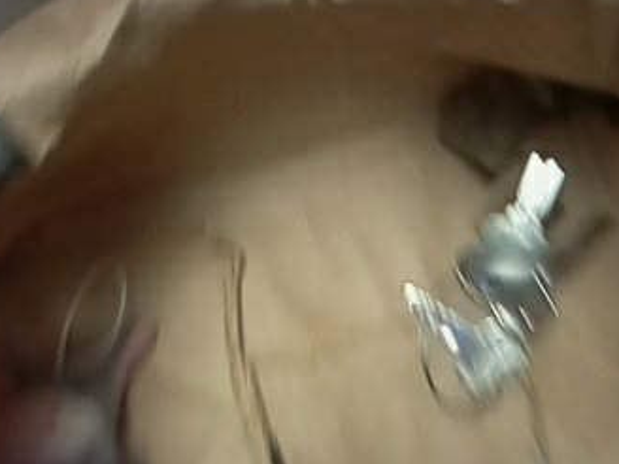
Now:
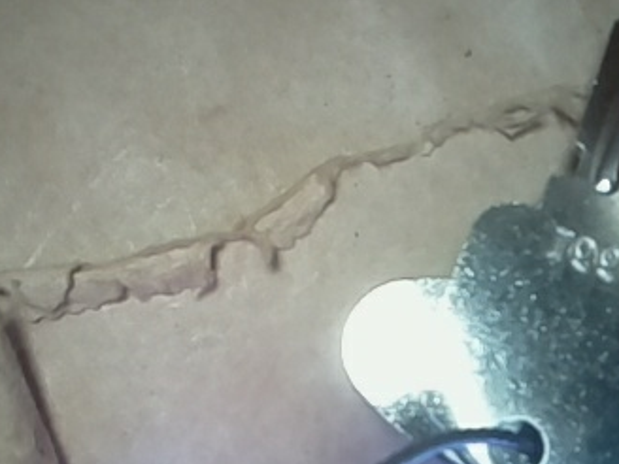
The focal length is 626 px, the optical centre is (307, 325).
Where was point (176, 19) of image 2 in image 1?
[309, 284]
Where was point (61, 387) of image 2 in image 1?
[266, 388]
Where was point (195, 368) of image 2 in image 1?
[304, 388]
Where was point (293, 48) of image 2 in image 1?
[343, 298]
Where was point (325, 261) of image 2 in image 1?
[344, 363]
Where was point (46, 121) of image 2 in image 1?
[268, 310]
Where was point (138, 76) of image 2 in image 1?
[297, 300]
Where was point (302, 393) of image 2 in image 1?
[333, 399]
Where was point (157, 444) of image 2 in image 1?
[291, 407]
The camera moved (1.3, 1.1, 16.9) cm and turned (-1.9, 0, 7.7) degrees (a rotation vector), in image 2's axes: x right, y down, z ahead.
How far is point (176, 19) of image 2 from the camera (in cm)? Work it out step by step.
Match in image 1: (309, 284)
Lens distortion: too large to triangulate
Depth by eye ≈ 7.0 cm
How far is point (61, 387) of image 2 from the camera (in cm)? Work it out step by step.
Match in image 1: (266, 388)
Lens distortion: small
Corrected for the turn = (266, 388) rotated by (1.9, 0, -7.7) degrees = (274, 372)
Parallax in x = 274 - 61 = 213 px
Pixels from centre = 274 - 307 = -33 px
Depth = (focal length * move right - pixels from centre * move ahead) / parallax = (626 * 1.3 - (-33) * 16.9) / 213 = (813.8 - (-557.7)) / 213 = 1371.5 / 213 = 6.4 cm
